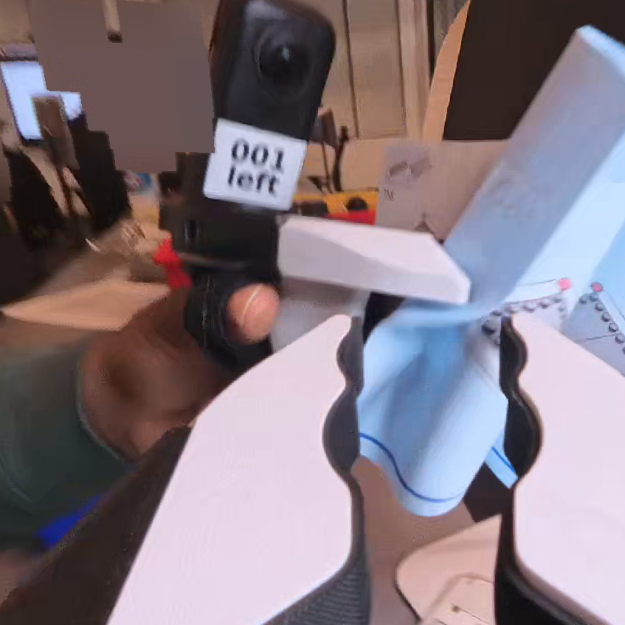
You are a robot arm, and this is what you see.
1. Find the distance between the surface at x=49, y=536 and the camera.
Around 48.2 cm
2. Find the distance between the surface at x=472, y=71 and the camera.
Around 34.5 cm
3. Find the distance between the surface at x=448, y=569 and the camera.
Around 39.4 cm
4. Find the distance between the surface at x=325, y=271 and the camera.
Around 16.0 cm
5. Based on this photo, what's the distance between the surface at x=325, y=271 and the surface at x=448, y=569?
Around 31.6 cm
